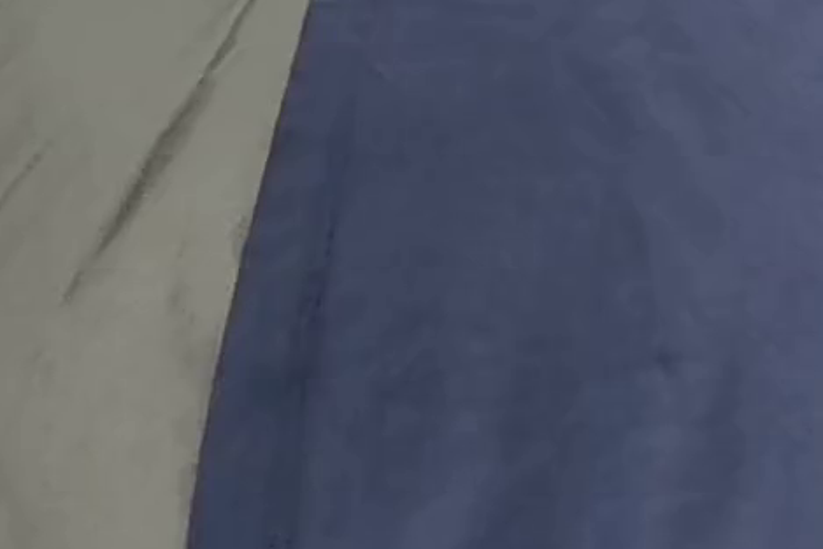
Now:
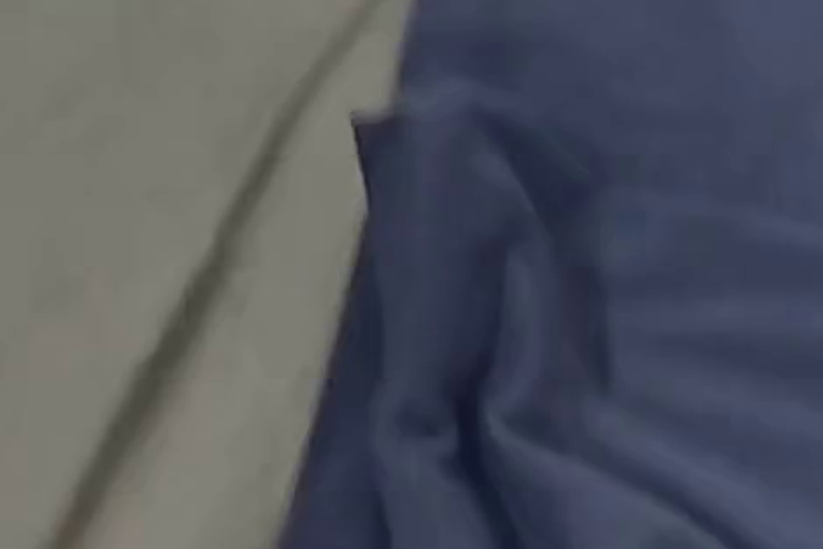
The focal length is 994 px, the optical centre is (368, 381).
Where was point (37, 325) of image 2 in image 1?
[100, 119]
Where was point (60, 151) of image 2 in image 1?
[102, 32]
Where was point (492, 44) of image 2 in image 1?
out of view
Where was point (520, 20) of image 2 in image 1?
out of view
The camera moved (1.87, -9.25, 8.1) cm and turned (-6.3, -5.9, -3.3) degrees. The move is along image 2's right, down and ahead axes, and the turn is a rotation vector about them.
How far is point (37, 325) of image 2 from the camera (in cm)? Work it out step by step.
Match in image 1: (100, 119)
Lens distortion: too large to triangulate
Depth: about 17.3 cm
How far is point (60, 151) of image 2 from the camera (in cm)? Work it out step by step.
Match in image 1: (102, 32)
Lens distortion: too large to triangulate
Depth: about 19.3 cm
